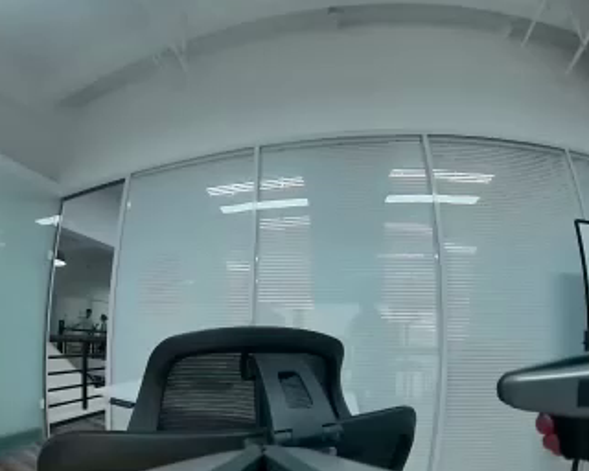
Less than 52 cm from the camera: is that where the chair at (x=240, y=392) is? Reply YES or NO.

YES

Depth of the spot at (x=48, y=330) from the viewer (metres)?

1.719 m

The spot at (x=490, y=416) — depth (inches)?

44.8 in

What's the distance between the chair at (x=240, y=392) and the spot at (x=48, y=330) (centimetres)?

254.8 cm

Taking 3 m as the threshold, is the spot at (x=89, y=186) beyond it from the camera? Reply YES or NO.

NO

